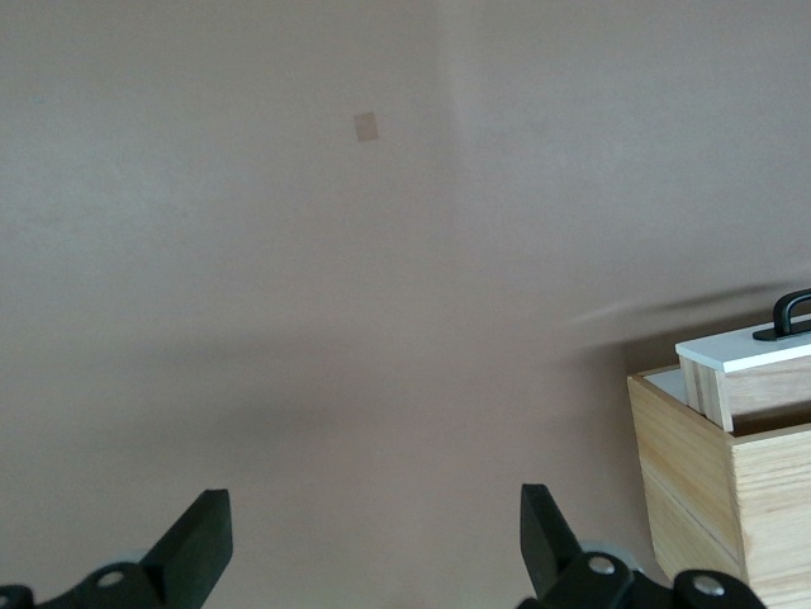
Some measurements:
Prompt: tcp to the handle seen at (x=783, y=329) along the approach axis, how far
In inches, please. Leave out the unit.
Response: 10

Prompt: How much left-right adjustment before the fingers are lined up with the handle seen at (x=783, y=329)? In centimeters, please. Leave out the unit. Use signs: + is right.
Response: +34

